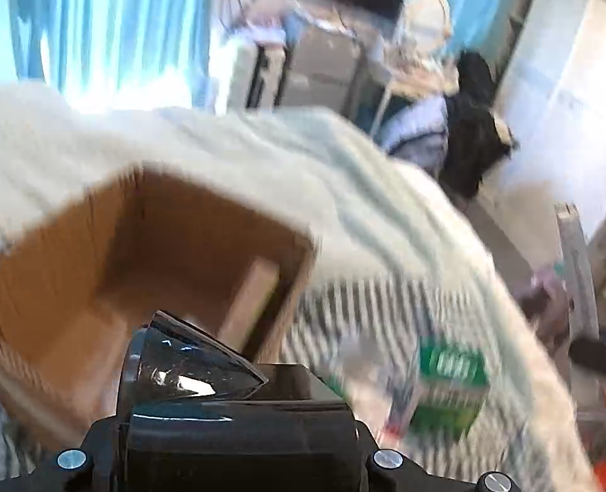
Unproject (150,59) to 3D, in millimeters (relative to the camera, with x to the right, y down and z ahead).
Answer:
(-965, -1298, 2248)

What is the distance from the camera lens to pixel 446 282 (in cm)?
65.9

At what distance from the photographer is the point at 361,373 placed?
1.382 feet

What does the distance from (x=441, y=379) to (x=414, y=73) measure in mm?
2477

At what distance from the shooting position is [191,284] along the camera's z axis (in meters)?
0.48

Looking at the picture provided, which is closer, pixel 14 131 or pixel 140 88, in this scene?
pixel 14 131

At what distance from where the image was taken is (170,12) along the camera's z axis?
2076 millimetres

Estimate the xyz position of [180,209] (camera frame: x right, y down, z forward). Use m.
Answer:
(-0.143, -0.046, 0.441)

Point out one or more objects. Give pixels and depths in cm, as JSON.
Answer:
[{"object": "open brown cardboard box", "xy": [142, 291], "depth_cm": 44.7}, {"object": "tilted green-and-white carton", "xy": [449, 382], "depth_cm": 39.3}]

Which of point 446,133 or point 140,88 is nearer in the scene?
point 446,133

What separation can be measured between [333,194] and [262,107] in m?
1.68

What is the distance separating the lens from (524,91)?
2544mm

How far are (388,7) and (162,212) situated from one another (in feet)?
8.58

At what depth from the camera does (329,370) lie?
418 millimetres

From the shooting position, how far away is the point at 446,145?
1.95m

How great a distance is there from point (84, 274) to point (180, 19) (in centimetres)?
235.6

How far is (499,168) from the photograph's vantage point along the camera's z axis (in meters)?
2.81

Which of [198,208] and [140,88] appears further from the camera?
[140,88]
